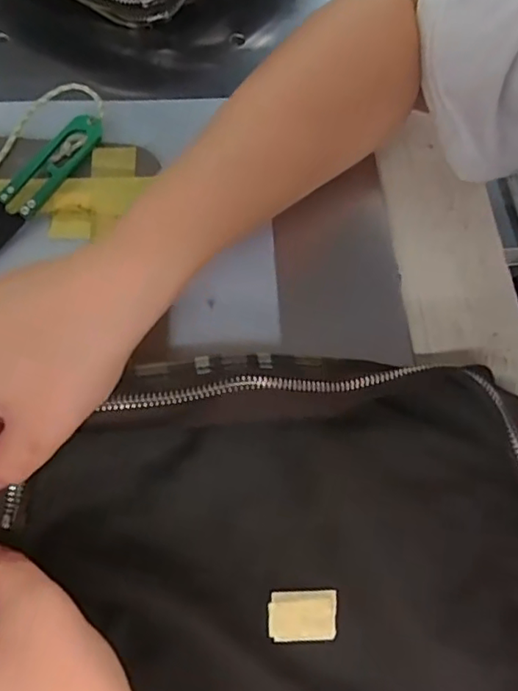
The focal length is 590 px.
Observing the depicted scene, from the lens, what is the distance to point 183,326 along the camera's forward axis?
30.1cm

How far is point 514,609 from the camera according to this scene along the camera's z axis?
0.262m

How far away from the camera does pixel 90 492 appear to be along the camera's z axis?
266 millimetres

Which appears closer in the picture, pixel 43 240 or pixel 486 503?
pixel 486 503

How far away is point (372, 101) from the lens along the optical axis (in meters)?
0.284

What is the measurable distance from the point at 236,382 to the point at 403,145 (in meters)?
0.202

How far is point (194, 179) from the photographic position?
0.248 metres

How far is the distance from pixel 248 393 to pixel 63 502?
0.094 m

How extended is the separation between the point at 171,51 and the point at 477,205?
8.73 inches

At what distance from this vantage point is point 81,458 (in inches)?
10.42

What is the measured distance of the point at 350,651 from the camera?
25.2cm

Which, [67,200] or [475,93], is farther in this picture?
[67,200]

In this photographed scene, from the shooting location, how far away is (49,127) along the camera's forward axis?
33.1 centimetres

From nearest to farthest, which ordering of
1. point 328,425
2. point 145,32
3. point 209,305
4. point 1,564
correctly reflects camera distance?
point 1,564 → point 328,425 → point 209,305 → point 145,32

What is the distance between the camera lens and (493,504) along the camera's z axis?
0.281m

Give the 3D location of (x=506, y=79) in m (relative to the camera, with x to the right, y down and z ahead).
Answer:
(0.117, -0.126, 0.268)

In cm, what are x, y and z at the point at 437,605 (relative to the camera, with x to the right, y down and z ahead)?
(7.3, 10.6, 25.4)

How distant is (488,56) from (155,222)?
0.577 ft

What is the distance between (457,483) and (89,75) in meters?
0.348

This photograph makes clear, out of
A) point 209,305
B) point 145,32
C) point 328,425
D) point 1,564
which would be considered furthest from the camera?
point 145,32

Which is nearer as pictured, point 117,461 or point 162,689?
point 162,689

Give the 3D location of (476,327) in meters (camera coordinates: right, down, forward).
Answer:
(0.120, -0.011, 0.326)

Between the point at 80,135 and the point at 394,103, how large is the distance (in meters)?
0.174
